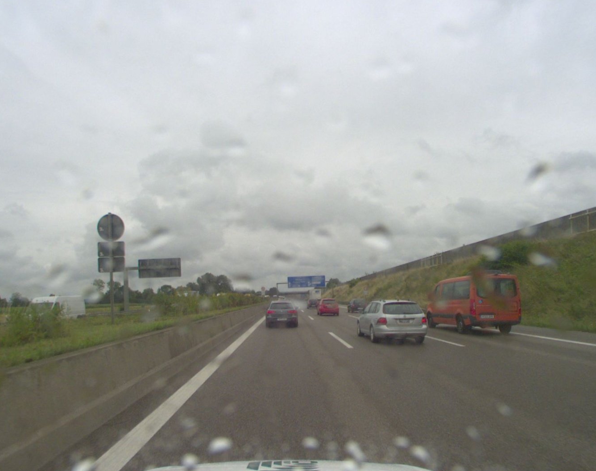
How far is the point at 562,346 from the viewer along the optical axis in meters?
12.8

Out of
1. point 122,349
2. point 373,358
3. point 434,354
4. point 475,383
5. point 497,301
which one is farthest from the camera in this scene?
point 497,301

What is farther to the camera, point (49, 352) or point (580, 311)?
point (580, 311)

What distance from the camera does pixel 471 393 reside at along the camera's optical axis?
6.54 metres

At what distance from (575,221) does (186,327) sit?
129ft

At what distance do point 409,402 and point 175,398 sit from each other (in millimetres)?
3521

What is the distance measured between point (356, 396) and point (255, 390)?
5.41 ft

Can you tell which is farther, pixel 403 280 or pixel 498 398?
pixel 403 280

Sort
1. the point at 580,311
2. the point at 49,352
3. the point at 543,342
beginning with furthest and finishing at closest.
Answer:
the point at 580,311 → the point at 543,342 → the point at 49,352

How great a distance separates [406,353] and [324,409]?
20.9 feet

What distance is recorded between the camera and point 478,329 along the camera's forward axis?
16315mm

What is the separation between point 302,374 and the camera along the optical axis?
8302 mm

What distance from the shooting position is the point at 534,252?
127 ft

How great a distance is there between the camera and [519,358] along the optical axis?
10.4m

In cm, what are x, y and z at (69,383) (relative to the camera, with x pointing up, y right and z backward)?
(-163, -255, -452)

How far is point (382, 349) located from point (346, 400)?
645 centimetres

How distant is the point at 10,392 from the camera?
11.5 feet

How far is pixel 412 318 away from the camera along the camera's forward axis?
12.6m

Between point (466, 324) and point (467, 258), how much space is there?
4356 centimetres

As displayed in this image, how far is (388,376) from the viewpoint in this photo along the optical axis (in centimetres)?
804

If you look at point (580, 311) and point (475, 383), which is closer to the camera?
point (475, 383)

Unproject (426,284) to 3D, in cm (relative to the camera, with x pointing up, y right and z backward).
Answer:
(-698, 1783, -6137)

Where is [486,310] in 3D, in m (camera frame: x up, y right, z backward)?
(-2.69, 6.70, -15.63)
